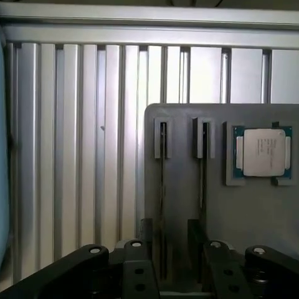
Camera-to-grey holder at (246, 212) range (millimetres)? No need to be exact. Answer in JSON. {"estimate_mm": 230}
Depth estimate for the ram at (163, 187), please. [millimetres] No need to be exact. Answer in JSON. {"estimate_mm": 219}
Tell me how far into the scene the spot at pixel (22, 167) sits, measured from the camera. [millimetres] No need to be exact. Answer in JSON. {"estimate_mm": 239}
